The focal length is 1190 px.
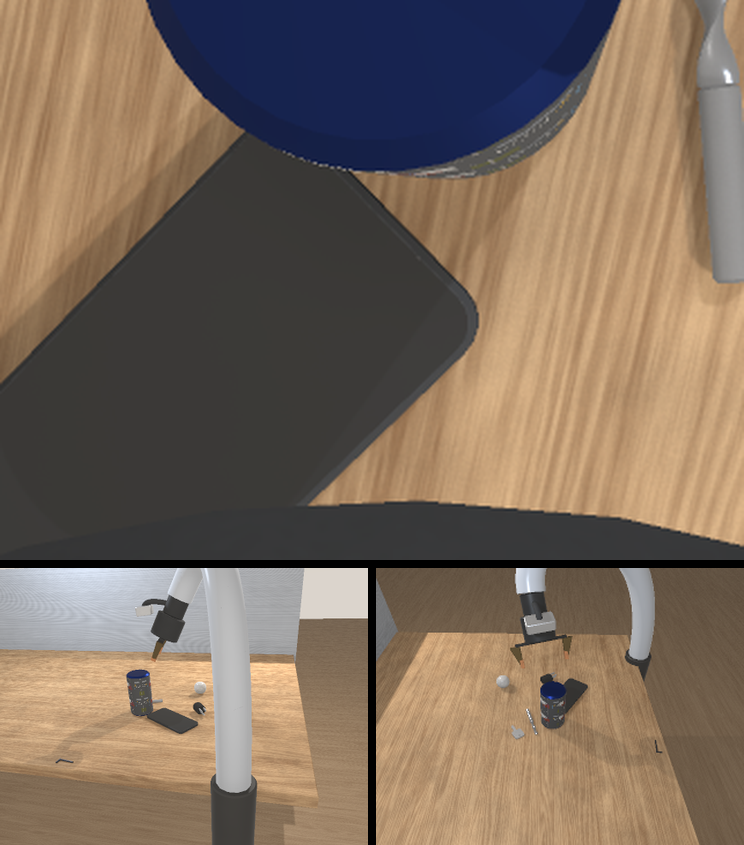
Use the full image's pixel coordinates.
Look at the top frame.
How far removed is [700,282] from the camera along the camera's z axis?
0.267m

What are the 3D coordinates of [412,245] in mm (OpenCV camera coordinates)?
(9, -8, 268)

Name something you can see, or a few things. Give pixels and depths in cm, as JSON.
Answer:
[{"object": "phone", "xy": [197, 372], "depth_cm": 27.7}]

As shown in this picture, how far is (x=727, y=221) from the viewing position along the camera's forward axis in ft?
0.840

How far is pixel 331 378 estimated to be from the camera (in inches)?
10.73

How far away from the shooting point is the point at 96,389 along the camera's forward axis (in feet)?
0.922

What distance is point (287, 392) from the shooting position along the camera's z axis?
0.900ft

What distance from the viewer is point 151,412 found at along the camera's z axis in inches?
11.00

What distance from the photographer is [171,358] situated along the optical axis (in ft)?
0.911

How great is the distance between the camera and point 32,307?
11.44 inches
